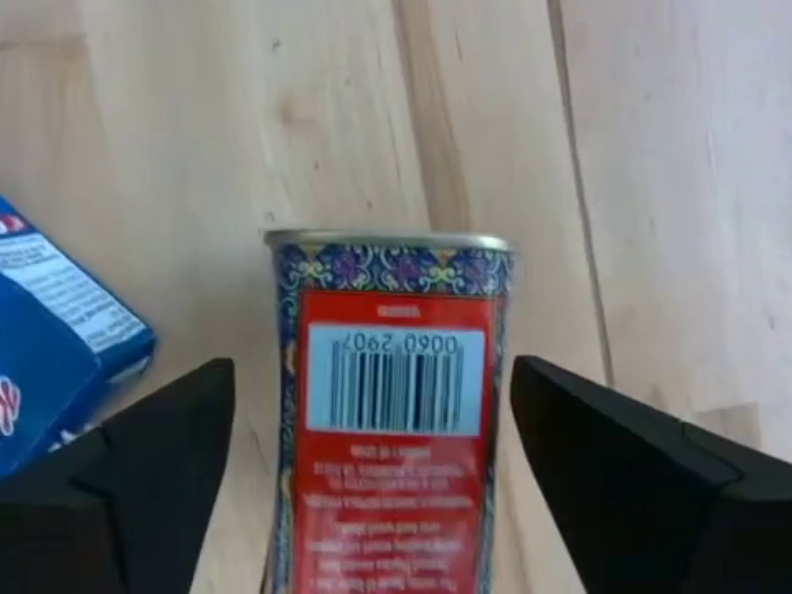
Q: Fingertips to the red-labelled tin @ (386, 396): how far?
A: approx. 0.7in
